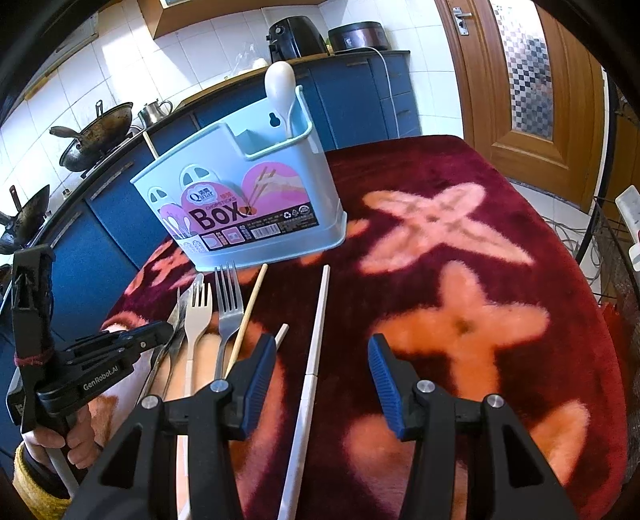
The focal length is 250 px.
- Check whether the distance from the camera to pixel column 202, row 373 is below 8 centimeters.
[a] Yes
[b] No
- b
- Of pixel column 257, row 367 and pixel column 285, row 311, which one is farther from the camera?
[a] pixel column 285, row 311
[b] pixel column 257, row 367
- a
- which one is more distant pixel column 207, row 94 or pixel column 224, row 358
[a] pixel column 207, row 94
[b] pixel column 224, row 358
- a
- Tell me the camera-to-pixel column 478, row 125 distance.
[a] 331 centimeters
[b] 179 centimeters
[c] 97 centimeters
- c
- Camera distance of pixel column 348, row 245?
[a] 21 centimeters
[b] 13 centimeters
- a
